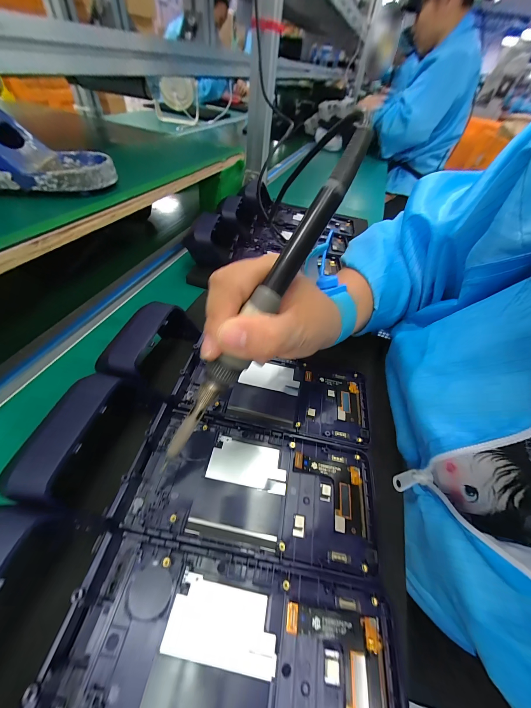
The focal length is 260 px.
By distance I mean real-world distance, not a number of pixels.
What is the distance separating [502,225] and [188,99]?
5.110ft

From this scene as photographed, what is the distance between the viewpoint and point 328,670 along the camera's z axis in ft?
0.419

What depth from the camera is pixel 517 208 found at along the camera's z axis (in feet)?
0.463

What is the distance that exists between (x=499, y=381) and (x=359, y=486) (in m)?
0.109

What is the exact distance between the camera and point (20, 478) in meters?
0.133

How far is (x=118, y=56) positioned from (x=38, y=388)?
1.911 feet

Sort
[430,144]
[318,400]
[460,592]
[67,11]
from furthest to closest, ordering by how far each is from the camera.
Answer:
[430,144] > [67,11] > [318,400] > [460,592]

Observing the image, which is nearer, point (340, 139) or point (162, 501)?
point (162, 501)

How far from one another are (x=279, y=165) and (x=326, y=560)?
98.1 cm

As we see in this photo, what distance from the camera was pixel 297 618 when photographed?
136 millimetres

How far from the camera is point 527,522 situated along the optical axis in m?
0.147

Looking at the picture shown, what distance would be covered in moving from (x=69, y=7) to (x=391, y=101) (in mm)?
929

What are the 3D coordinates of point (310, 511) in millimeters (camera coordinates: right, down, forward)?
(30, 105, 172)

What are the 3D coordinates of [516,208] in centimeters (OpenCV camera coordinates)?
(13.8, -8.0, 14.1)

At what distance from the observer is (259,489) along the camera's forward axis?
179 millimetres

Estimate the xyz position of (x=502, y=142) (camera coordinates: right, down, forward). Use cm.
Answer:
(152.7, -136.9, 166.6)

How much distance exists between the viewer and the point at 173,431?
20.2cm

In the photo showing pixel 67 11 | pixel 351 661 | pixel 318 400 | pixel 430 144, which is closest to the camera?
pixel 351 661

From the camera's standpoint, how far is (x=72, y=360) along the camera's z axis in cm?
25.7

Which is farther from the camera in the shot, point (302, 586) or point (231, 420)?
point (231, 420)

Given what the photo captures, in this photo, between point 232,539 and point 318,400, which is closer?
point 232,539

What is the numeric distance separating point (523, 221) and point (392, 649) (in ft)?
0.782

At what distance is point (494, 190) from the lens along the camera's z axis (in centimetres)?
15.4
